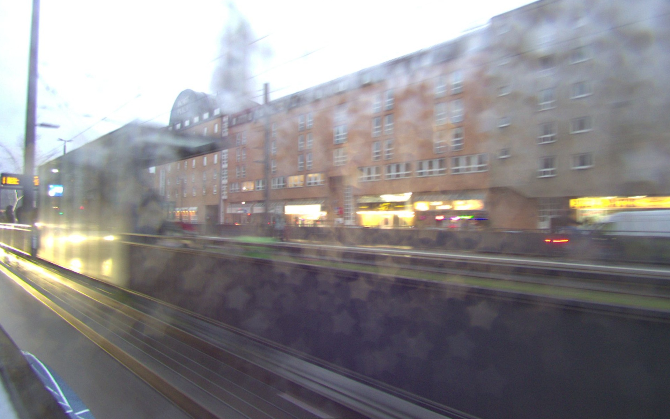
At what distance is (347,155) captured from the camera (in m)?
43.1

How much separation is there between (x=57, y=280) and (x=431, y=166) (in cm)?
3670

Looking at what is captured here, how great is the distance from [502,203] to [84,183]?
32242mm

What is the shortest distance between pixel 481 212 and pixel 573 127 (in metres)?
9.52

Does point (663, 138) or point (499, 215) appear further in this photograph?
point (499, 215)

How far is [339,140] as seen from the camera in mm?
46197

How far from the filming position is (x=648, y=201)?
24.3m

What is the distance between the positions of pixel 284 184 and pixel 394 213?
23.0 metres

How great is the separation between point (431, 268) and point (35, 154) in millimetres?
15117

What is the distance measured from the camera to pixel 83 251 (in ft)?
23.0

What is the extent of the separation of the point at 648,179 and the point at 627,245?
2006cm

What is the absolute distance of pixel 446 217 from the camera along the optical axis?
35.4 m

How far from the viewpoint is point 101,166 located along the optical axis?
22.4 ft

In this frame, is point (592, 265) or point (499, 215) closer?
point (592, 265)

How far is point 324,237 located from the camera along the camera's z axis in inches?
706

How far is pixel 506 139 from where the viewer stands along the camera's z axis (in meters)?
30.4

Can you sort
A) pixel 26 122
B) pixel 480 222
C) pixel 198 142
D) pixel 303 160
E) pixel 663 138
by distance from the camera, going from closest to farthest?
pixel 198 142, pixel 26 122, pixel 663 138, pixel 480 222, pixel 303 160

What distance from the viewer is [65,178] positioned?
8174mm

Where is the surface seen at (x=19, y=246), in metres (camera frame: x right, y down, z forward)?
(-10.24, 1.22, 11.48)

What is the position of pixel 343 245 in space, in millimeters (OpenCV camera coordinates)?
(659, 1799, 17049)

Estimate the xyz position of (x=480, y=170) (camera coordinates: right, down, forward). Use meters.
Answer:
(15.52, -3.73, 35.80)

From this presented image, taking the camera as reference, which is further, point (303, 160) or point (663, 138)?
point (303, 160)

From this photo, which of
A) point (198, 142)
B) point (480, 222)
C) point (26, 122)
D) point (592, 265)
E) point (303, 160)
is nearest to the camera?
point (198, 142)
